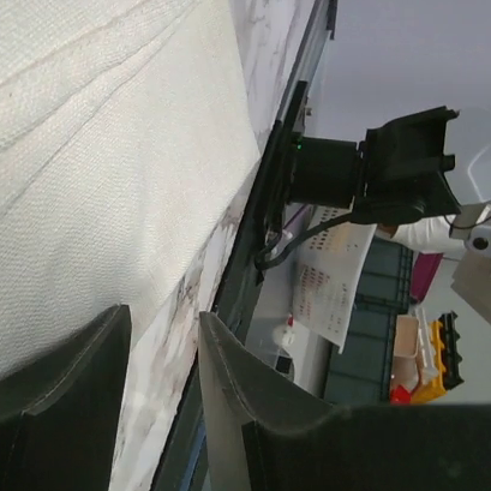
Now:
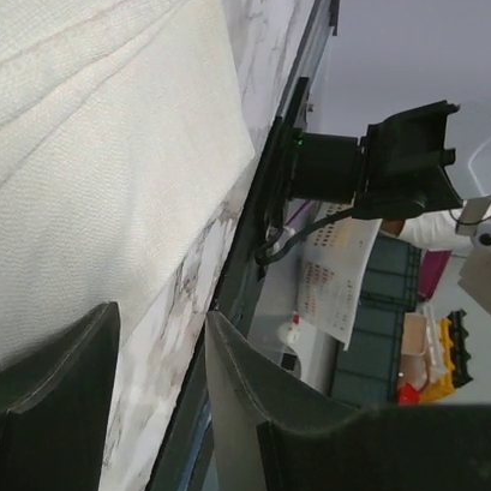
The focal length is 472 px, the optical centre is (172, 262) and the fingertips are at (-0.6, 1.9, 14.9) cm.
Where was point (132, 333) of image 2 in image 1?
[139, 341]
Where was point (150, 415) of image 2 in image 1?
[152, 424]
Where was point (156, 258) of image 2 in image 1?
[165, 264]
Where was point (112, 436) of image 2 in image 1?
[118, 443]
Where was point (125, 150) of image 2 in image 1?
[136, 158]
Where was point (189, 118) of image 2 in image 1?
[201, 123]
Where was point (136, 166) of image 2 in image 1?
[147, 173]
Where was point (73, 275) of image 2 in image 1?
[82, 284]
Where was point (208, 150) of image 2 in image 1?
[216, 155]
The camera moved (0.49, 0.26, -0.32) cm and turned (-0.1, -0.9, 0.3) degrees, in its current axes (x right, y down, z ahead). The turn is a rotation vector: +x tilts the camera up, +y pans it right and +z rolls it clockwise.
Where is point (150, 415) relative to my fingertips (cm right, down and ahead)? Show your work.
Match in image 1: (152, 424)
Lens distortion: small
Corrected for the turn = (152, 424) rotated by (0.1, 0.9, -0.3) degrees = (160, 423)
Disparity in x = 160 - 150 = 10 px
Pixels from centre = 160 - 172 = -12 px
Depth = (focal length · move right - pixels from centre · move ahead) / disparity = (472 · 0.49 - (-12) · (-0.32)) / 10 = (231.28 - 3.84) / 10 = 227.44 / 10 = 22.7 cm
Right of the camera = (x - centre x) · depth / focal length = (150 - 172) · 22.7 / 472 = -1.1 cm
Down from the camera = (y - centre y) · depth / focal length = (415 - 262) · 22.7 / 472 = 7.4 cm
From the fingertips = (right, down, depth) - fingertips = (-1.1, 7.4, 22.7) - (-0.6, 1.9, 14.9) = (-0.5, 5.5, 7.8) cm
Between the fingers? no
